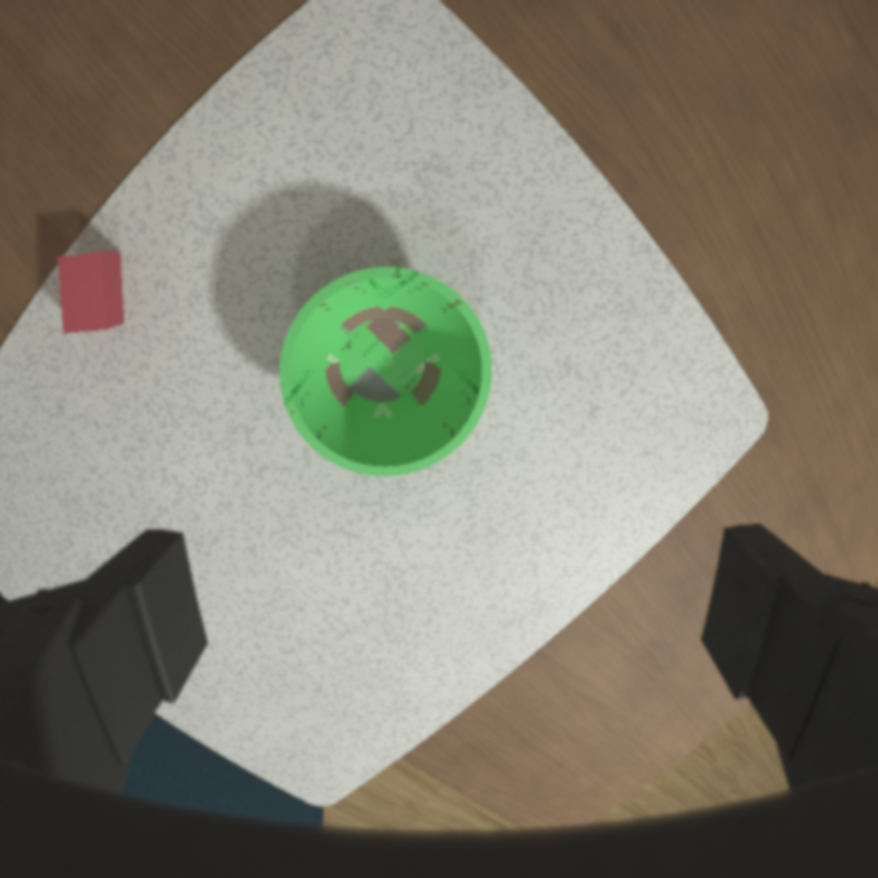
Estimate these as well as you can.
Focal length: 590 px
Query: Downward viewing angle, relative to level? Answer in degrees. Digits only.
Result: 71
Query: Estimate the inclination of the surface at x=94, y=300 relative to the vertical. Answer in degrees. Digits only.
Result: 89
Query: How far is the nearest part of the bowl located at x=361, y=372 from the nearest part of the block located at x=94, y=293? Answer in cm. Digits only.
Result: 9.3
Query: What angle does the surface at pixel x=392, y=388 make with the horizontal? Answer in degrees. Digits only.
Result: 1
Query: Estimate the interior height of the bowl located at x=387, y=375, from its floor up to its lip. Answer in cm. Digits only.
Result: 3.7
